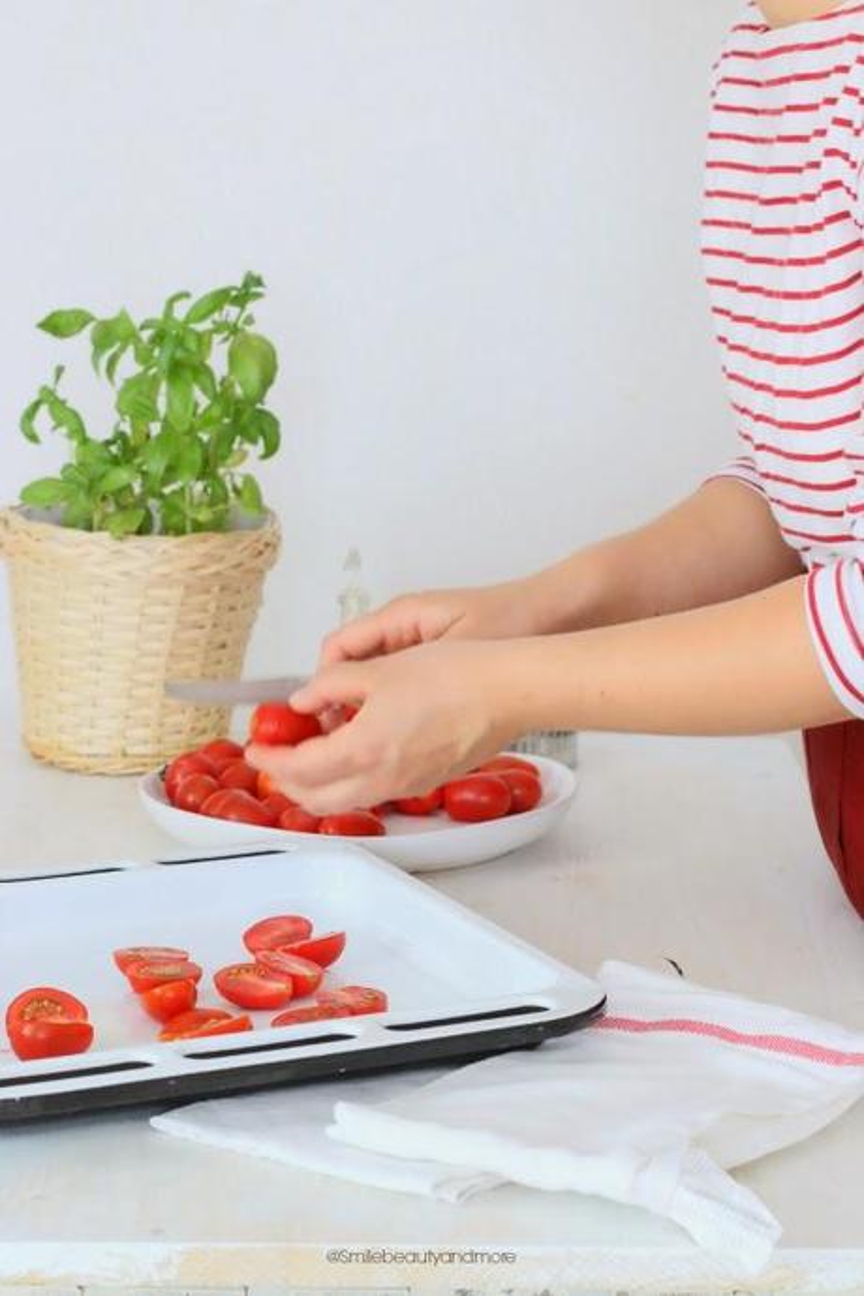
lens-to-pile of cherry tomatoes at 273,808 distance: 2.2m.
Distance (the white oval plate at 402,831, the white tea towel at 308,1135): 0.5m.
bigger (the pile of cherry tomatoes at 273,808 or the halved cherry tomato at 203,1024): The pile of cherry tomatoes.
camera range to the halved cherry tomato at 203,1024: 1.8m.
